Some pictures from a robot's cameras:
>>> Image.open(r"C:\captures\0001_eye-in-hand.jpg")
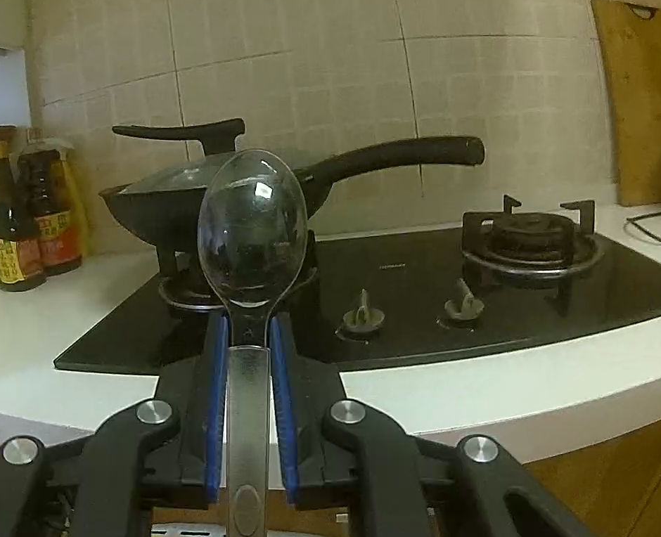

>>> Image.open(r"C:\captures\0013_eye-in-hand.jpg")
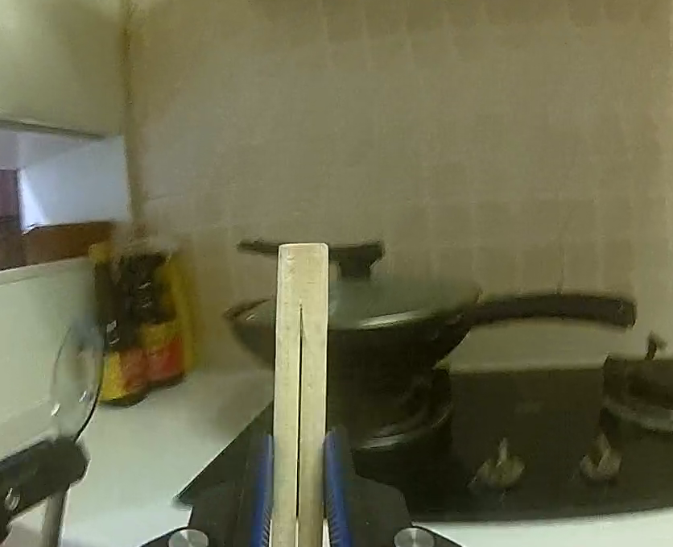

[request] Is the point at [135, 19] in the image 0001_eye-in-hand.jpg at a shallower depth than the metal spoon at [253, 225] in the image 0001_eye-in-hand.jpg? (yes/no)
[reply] No
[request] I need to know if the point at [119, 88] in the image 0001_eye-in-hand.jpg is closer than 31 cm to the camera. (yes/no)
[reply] No
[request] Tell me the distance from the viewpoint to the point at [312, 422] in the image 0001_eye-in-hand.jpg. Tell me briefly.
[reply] About 8.5 cm.
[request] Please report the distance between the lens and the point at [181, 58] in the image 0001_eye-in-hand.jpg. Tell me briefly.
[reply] That's 73.9 cm.
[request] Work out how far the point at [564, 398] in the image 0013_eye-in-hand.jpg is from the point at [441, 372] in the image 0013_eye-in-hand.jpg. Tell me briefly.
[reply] Estimated: 18.0 cm.
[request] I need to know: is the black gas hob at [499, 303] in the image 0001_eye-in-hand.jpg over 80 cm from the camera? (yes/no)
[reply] No
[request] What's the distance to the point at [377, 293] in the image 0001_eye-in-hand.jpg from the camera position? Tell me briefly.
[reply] 50.5 cm from the camera.
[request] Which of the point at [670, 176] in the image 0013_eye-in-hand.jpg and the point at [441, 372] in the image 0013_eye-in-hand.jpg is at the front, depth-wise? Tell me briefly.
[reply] The point at [441, 372] in the image 0013_eye-in-hand.jpg.
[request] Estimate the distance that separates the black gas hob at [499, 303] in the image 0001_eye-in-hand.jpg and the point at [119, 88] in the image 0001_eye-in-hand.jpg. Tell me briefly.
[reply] Around 79.6 cm.
